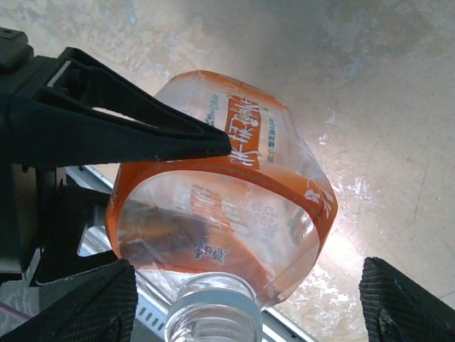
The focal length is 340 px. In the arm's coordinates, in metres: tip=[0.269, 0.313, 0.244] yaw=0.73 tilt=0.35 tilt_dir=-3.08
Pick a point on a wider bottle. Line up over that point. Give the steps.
Wider bottle: at (227, 190)
Going straight down, the gripper lands at: (280, 213)
Gap right in the image ~ -0.020 m
Gap up in the image ~ 0.011 m
Image right, in the arm's axes = (cos(yaw), sin(yaw)) = (cos(0.73), sin(0.73)) = (0.745, 0.667)
Image up, in the arm's axes = (-sin(yaw), cos(yaw)) = (-0.667, 0.745)
Move = gap right * image right + gap up * image up = -0.020 * (0.745, 0.667) + 0.011 * (-0.667, 0.745) = (-0.022, -0.005) m
New position = tip + move = (0.269, 0.313) + (-0.022, -0.005) = (0.247, 0.308) m
Distance to move = sqrt((-0.022)**2 + (-0.005)**2) = 0.023 m
Lined up before moving (within 0.02 m)? 0.023 >= 0.02, so no
